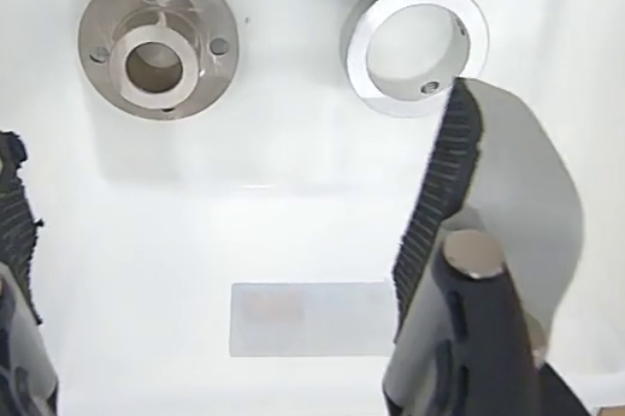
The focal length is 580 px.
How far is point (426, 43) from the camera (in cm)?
20.8
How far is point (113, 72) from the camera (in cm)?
19.2
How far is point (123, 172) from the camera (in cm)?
23.6
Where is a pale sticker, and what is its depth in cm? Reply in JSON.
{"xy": [310, 319], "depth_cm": 18.8}
